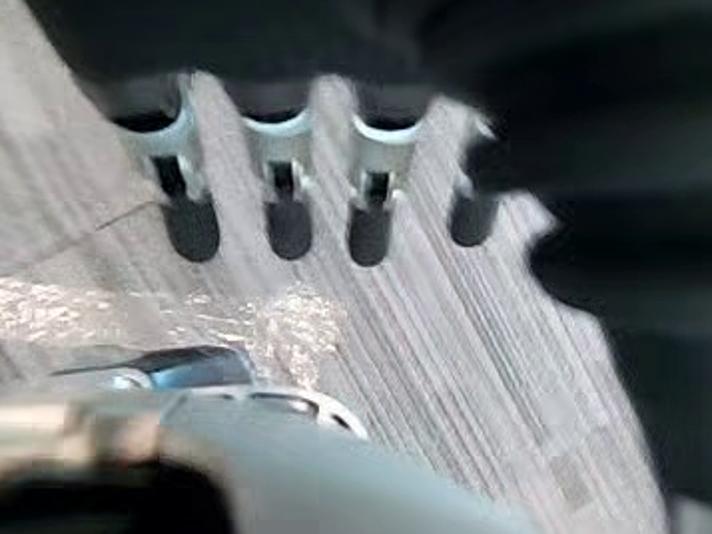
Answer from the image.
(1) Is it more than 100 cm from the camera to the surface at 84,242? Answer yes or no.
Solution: No
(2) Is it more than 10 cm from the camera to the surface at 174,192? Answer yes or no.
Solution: Yes
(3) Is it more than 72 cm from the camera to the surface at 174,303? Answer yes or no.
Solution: No
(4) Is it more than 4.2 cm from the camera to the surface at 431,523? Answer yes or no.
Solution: Yes
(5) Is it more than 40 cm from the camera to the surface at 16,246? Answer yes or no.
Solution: Yes
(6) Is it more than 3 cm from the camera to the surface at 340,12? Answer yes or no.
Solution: Yes
